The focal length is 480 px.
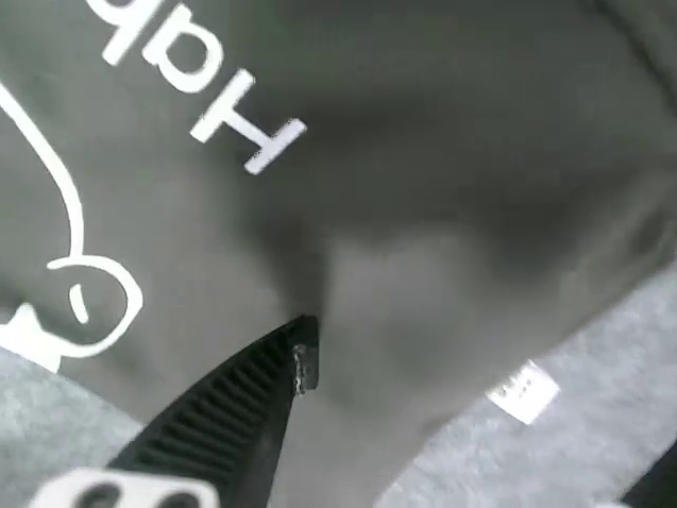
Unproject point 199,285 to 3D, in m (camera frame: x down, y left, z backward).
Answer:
(0.009, 0.038, -0.133)

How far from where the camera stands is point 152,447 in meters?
0.084

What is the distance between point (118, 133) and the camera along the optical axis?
12.1 cm

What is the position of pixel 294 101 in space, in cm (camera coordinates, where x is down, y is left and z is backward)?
(-3.8, 1.1, -11.9)

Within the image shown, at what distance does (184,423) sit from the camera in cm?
9.0

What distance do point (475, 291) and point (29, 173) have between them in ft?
0.398

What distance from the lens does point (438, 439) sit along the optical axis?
17.1 cm

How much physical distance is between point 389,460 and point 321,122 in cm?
11.9

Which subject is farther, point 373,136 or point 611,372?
point 611,372

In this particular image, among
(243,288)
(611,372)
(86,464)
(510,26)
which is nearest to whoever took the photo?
(510,26)

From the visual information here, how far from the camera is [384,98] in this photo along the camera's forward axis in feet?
0.387

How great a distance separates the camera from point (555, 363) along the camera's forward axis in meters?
0.155

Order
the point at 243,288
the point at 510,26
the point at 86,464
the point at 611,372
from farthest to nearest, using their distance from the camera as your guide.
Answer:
the point at 86,464, the point at 611,372, the point at 243,288, the point at 510,26

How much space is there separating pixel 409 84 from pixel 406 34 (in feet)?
0.036

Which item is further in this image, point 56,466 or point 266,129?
point 56,466

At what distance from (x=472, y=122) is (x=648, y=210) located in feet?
0.181

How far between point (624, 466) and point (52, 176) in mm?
207

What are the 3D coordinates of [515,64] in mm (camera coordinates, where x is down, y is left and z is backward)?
(-45, -42, -114)

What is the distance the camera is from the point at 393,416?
0.155 metres

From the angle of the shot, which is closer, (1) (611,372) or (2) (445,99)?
(2) (445,99)

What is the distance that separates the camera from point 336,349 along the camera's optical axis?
0.466 feet

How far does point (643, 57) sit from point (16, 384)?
0.207m

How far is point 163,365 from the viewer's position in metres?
0.145
